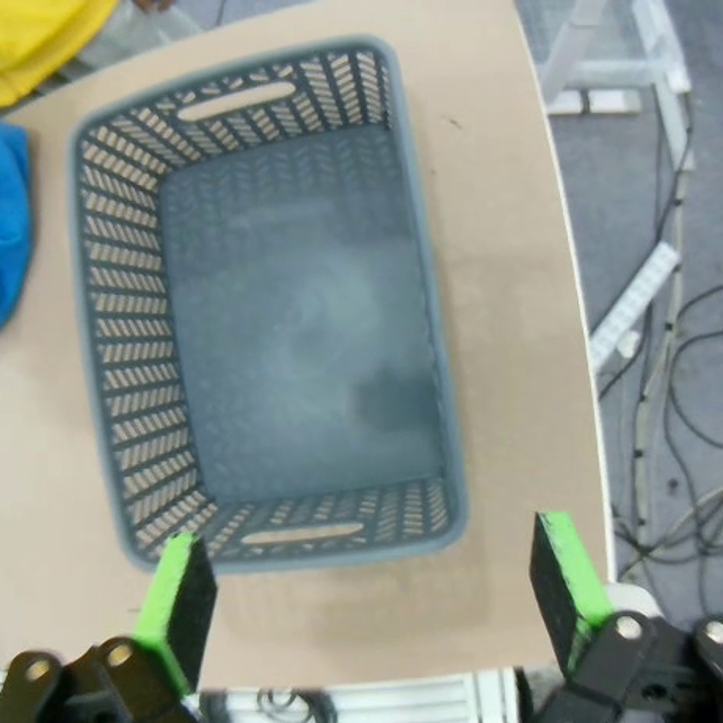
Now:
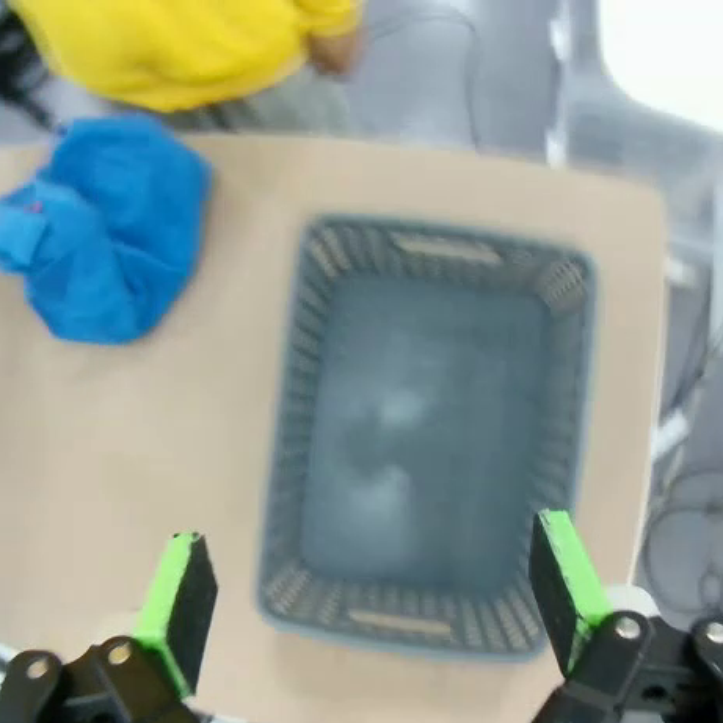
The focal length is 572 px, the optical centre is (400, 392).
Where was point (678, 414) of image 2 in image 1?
[663, 243]
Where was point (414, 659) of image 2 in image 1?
[371, 576]
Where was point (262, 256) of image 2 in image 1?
hidden
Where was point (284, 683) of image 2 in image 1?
[247, 636]
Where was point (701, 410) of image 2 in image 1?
[686, 232]
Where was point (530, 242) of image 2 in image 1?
[300, 49]
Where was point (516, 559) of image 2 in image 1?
[447, 428]
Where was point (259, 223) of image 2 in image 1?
hidden
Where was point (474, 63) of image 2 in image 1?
out of view
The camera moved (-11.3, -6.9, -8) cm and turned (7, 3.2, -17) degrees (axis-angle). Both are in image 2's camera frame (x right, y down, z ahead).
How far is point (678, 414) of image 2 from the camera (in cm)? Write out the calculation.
Match in image 1: (663, 243)
Lens distortion: too large to triangulate
Depth by eye ≈ 136.3 cm
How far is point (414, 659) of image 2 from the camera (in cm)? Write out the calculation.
Match in image 1: (371, 576)
Lens distortion: too large to triangulate
Depth by eye ≈ 51.1 cm
